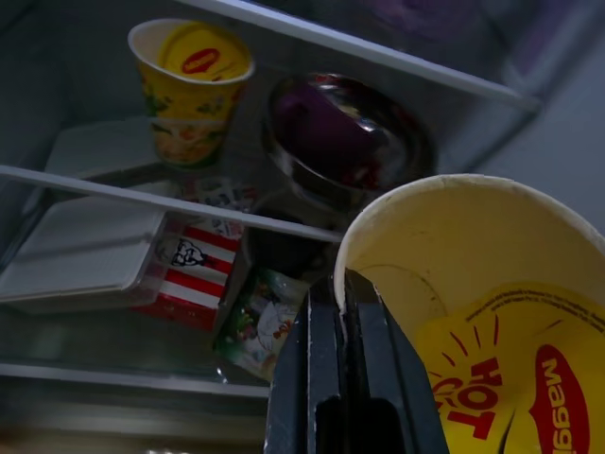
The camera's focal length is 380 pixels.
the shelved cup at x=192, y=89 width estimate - 9.6 cm
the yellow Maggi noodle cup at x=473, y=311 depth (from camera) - 14.4 cm
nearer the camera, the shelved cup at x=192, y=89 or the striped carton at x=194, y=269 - the shelved cup
